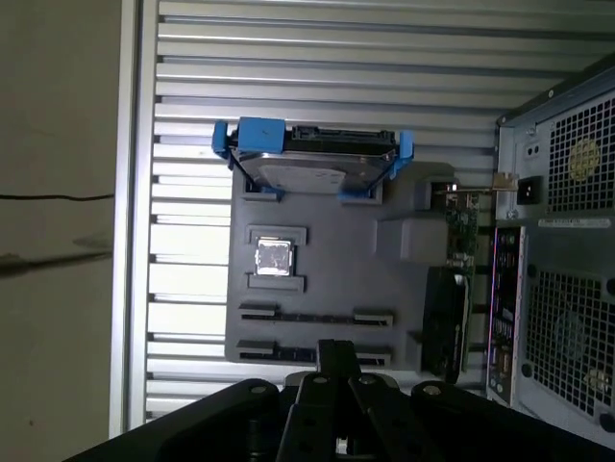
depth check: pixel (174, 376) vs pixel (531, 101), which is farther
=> Pixel (174, 376)
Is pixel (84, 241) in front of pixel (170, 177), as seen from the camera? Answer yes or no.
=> No
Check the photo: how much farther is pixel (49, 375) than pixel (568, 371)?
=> 91.0 cm
